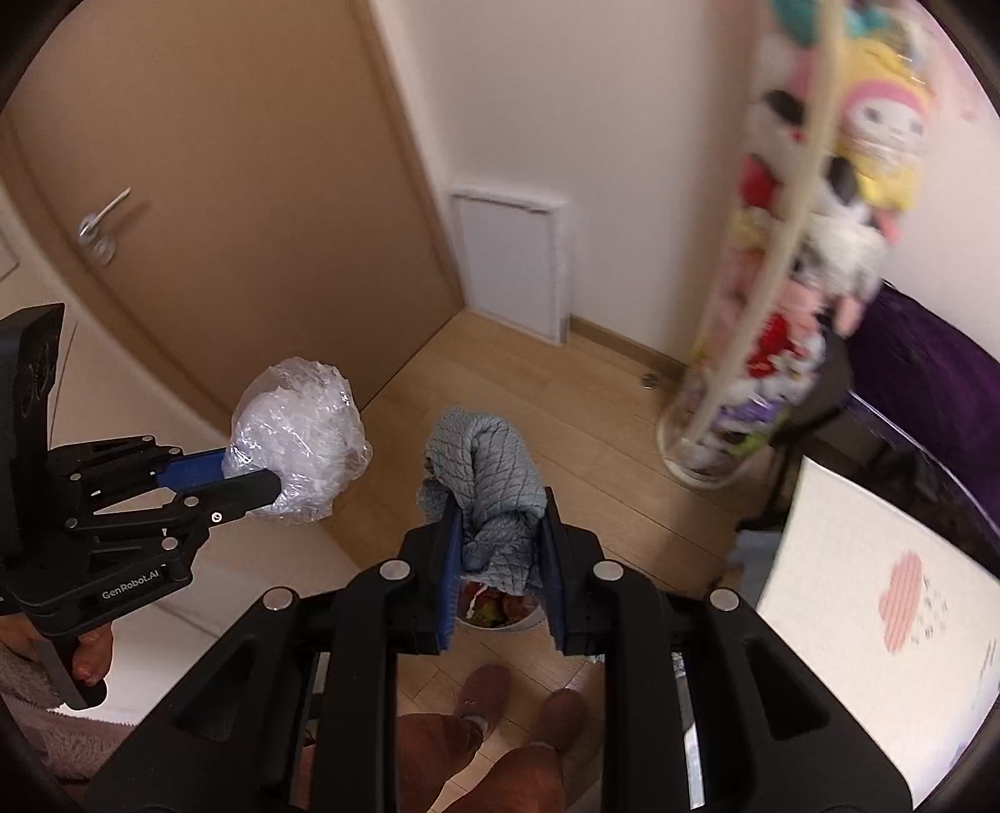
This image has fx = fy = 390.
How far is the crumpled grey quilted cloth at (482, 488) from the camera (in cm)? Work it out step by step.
Physical span ~ 5.5 cm
Opposite edges: (477, 581), (487, 413)
Span in the image = sqrt((487 - 477)**2 + (581 - 413)**2) = 168 px
Depth = focal length * physical span / span in the image = 390 * 5.5 / 168 = 12.8 cm
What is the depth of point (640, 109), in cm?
53.8
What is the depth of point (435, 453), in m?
0.12
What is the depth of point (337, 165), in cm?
72.7
